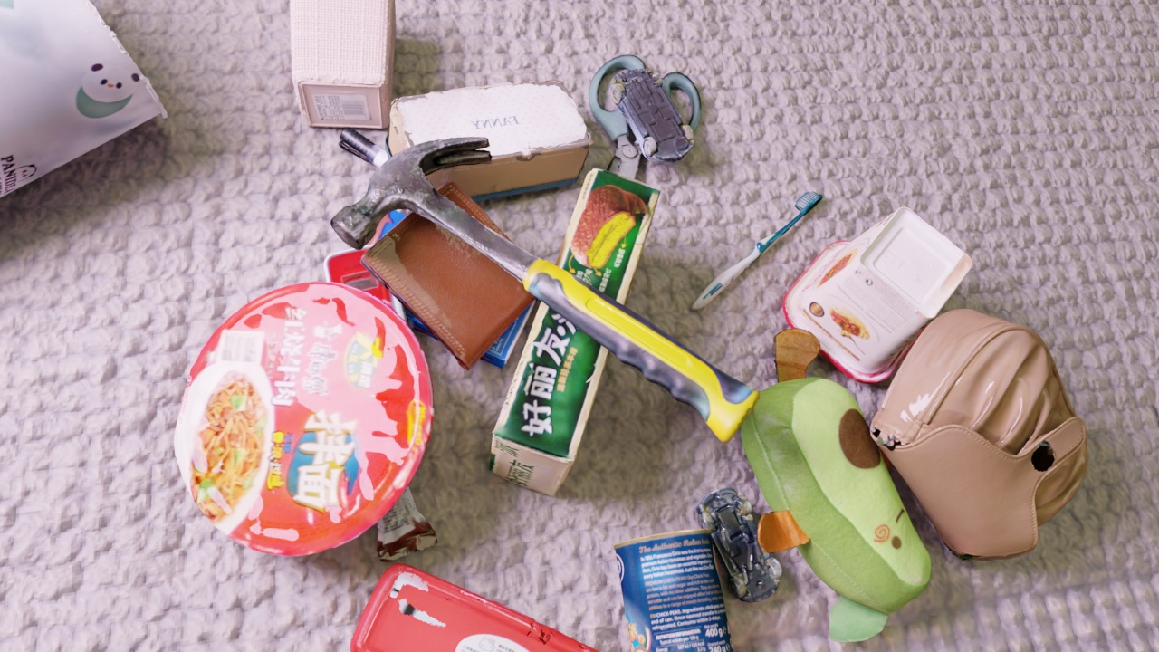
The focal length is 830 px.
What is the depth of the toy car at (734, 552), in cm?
66.1
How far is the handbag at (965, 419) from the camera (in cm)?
65.6
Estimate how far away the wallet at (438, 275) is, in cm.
66.6
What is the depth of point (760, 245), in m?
0.771
